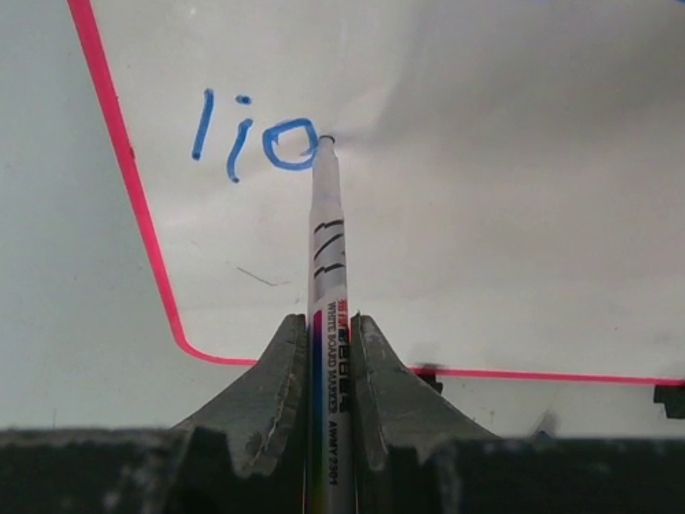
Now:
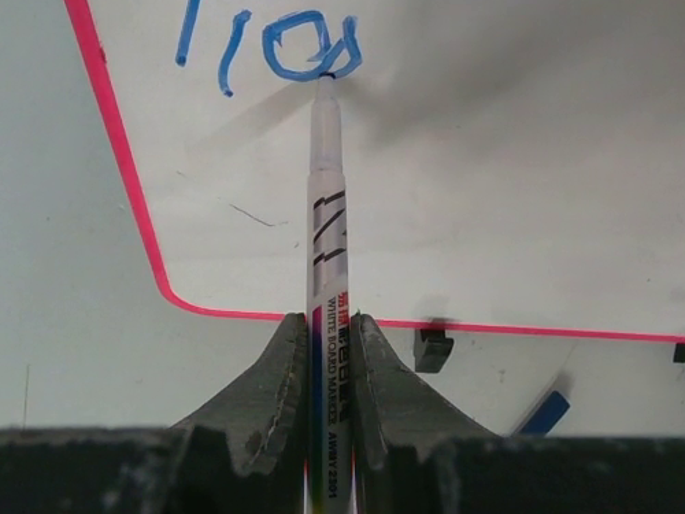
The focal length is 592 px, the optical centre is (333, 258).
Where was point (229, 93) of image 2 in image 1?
[236, 180]
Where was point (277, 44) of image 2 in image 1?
[274, 143]
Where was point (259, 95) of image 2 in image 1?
[261, 181]
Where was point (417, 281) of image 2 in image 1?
[406, 331]
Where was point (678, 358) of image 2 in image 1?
[657, 399]
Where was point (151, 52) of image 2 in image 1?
[172, 150]
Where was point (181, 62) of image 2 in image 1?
[196, 157]
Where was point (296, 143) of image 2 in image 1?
[293, 218]
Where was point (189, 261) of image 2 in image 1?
[202, 315]
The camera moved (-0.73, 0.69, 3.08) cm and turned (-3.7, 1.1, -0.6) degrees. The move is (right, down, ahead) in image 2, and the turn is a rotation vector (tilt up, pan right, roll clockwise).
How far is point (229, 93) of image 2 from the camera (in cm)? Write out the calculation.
Same point in image 1: (236, 180)
Lens distortion: small
With the camera's turn undone = (236, 180) rotated by (3.7, -1.1, 0.6) degrees = (224, 139)
Shift in y = 139 - 93 = 46 px
Pixels from centre = 139 - 258 = -119 px
Depth = (focal length · move down - pixels from centre · move ahead) / shift = (592 · 0.69 - (-119) · 3.08) / 46 = (408.48 - (-366.52)) / 46 = 775 / 46 = 16.8 cm
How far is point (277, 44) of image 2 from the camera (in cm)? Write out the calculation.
Same point in image 1: (274, 143)
Lens distortion: small
With the camera's turn undone = (274, 143) rotated by (3.7, -1.1, 0.6) degrees = (263, 102)
Shift in y = 102 - 44 = 58 px
Pixels from centre = 102 - 258 = -156 px
Depth = (focal length · move down - pixels from centre · move ahead) / shift = (592 · 0.69 - (-156) · 3.08) / 58 = (408.48 - (-480.48)) / 58 = 888.96 / 58 = 15.3 cm
